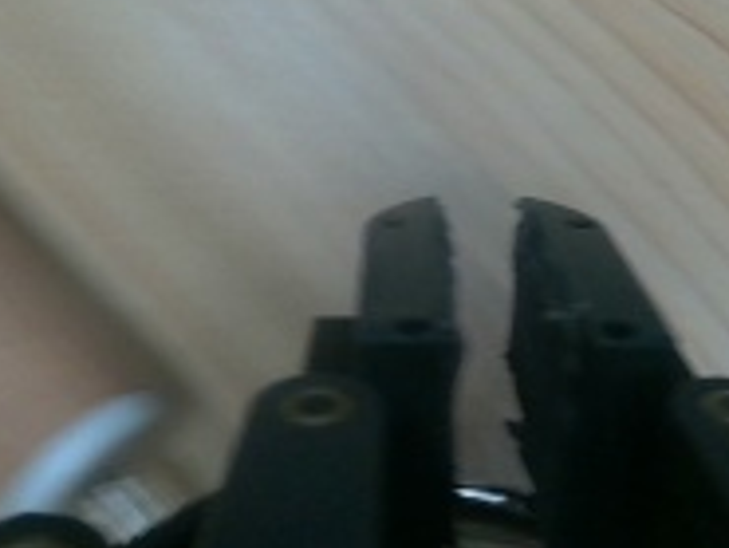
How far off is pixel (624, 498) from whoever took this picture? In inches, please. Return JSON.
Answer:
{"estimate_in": 3.1}
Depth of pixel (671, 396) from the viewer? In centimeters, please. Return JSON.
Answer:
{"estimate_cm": 7.5}
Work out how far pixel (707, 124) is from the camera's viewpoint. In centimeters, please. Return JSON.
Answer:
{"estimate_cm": 14.6}
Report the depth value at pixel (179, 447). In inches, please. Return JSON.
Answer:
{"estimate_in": 4.7}
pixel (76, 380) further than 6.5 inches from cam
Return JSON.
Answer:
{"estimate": false}
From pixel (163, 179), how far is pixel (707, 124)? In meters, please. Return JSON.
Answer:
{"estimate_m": 0.092}
